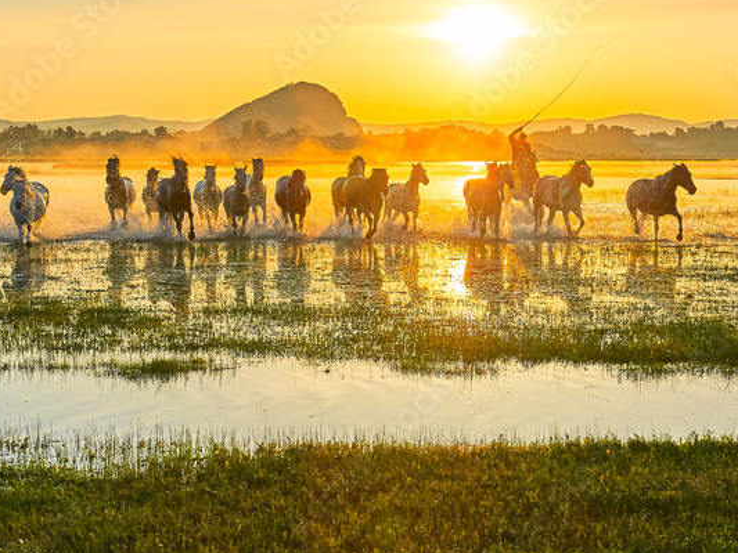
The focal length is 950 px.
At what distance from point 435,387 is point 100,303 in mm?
9328

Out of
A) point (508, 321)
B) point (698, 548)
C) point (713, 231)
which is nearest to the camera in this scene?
point (698, 548)

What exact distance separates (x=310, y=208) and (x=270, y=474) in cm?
4064

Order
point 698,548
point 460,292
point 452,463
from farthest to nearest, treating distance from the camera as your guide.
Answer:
point 460,292 → point 452,463 → point 698,548

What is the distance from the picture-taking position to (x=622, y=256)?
1076 inches

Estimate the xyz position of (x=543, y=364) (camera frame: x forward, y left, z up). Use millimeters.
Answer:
(14475, -2679, -1349)

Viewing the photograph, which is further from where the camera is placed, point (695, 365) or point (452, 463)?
point (695, 365)

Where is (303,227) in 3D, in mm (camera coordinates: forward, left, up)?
(37734, 2524, 1929)

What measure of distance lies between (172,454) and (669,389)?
22.4 feet

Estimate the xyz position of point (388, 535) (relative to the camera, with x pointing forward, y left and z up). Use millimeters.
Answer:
(7509, -157, -2042)

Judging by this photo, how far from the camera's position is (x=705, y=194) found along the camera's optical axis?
58.4 m

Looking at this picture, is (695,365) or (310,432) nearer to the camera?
(310,432)

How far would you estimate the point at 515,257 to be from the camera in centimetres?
2774

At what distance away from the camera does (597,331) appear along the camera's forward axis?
16.3 m

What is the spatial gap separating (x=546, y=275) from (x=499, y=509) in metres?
16.1

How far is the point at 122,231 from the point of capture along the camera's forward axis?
35264 mm

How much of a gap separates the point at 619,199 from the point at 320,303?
37119mm

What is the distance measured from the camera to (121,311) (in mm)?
18719

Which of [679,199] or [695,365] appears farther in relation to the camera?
[679,199]

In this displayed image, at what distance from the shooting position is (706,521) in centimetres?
762

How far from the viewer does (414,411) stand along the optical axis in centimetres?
1181

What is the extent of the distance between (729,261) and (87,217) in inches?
1026

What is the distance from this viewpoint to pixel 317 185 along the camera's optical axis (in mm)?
68474
